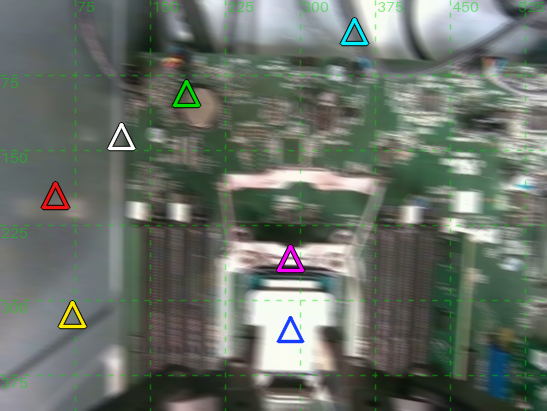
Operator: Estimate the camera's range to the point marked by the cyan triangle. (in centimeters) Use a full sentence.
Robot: The point marked by the cyan triangle has a depth from the camera of 13.7 centimetres.
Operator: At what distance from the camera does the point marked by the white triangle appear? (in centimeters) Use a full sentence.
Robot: The distance between the camera and the point marked by the white triangle comes out to 18.0 centimetres.
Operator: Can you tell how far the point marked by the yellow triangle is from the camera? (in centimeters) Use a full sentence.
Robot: The image puts the point marked by the yellow triangle at a depth of 14.3 centimetres.
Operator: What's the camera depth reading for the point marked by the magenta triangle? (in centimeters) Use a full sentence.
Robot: The distance between the lens and the point marked by the magenta triangle is 17.9 centimetres.
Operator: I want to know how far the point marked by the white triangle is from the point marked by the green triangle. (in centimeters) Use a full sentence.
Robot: The distance from the point marked by the white triangle to the point marked by the green triangle is 4.2 centimetres.
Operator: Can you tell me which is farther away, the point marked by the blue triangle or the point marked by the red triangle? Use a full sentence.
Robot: In terms of distance to the camera, between the point marked by the blue triangle and the point marked by the red triangle the larger belongs to the point marked by the blue triangle.
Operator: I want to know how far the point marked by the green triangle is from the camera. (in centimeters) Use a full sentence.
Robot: The camera depth at the point marked by the green triangle is 17.7 centimetres.
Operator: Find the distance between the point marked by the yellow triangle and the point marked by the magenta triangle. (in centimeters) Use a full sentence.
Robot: The Euclidean distance from the point marked by the yellow triangle to the point marked by the magenta triangle measures 10.3 centimetres.
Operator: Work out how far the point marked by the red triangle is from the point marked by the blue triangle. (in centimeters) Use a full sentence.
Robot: Measured point to point, the point marked by the red triangle and the point marked by the blue triangle are 12.4 centimetres apart.
